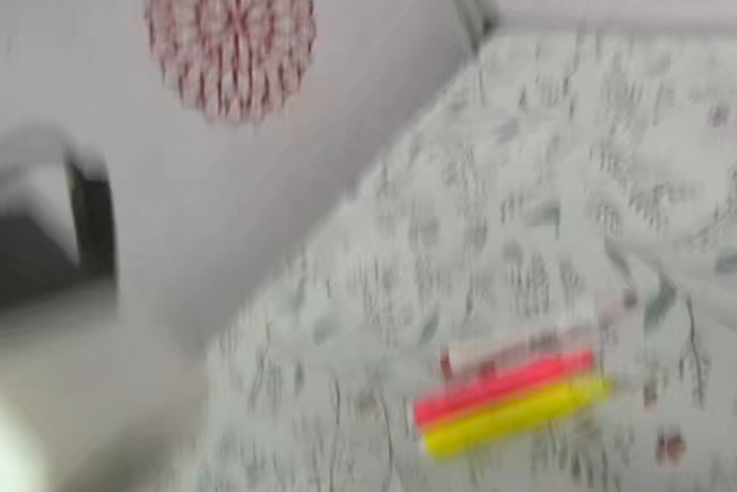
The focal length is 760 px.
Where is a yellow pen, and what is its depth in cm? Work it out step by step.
Location: (571, 396)
Edges: (425, 446), (611, 385)
Apparent size = √((611 - 425)² + (446 - 385)²) = 196 px
Real size ≈ 11.7 cm
Distance = focal length × real size / apparent size = 760 × 11.7 / 196 = 45.4 cm
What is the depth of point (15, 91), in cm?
59.5
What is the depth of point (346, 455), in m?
0.51
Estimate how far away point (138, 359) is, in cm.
11.0
